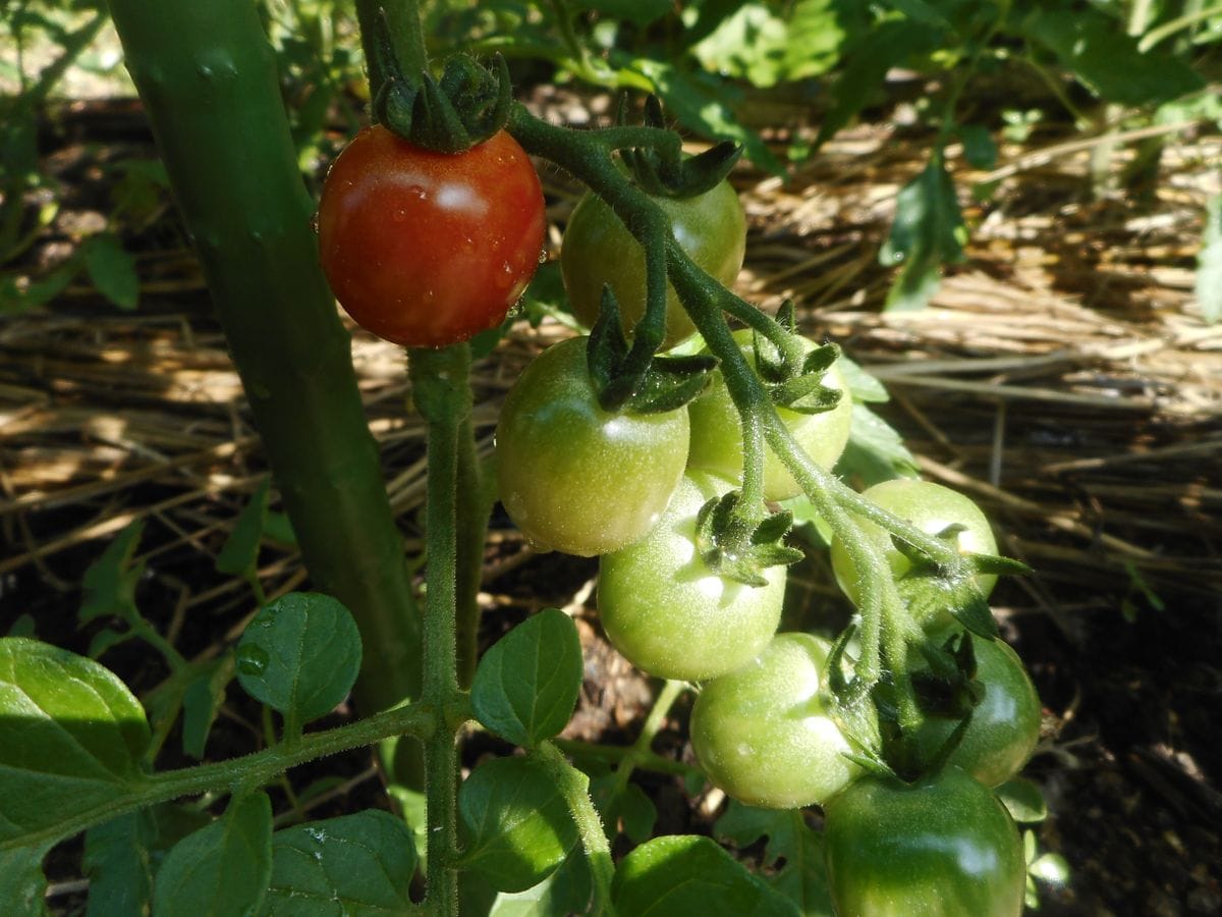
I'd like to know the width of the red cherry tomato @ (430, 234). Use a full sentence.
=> The breadth of the red cherry tomato @ (430, 234) is about 2.7 cm.
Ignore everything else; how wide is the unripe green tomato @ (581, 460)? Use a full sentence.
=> The real-world width of the unripe green tomato @ (581, 460) is close to 2.5 cm.
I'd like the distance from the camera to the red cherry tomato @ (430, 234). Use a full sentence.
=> From the viewpoint of this photo, the red cherry tomato @ (430, 234) is 16.3 cm away.
